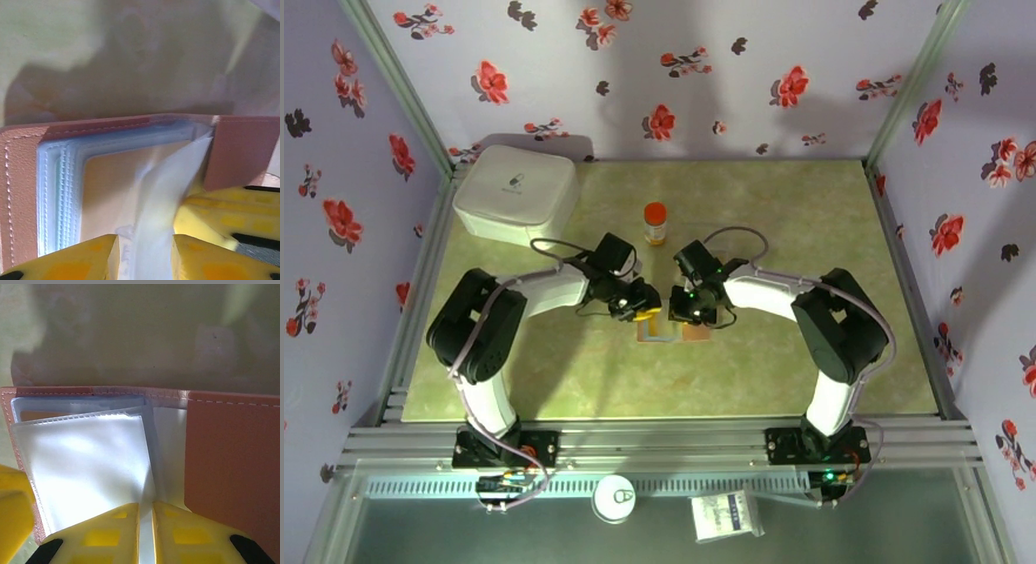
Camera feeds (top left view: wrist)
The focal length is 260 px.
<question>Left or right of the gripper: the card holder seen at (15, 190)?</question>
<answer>Left</answer>
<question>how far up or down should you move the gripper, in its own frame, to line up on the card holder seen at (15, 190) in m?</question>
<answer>Up 0.022 m</answer>
